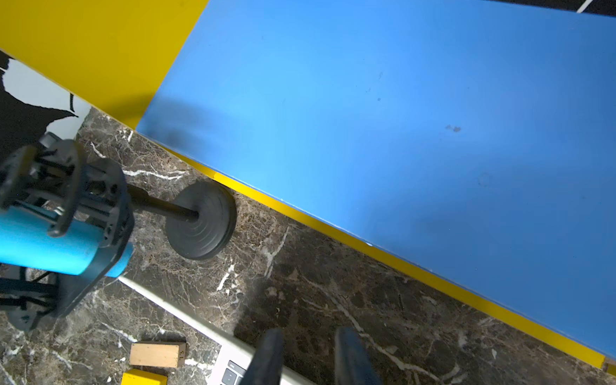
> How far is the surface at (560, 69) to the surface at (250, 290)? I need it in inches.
13.9 inches
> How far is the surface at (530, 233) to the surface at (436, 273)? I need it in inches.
2.4 inches
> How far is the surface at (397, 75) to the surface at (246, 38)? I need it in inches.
5.9 inches
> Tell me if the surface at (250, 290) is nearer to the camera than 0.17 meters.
No
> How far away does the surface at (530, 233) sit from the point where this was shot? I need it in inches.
5.8 inches
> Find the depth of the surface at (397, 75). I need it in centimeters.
19.2 centimeters
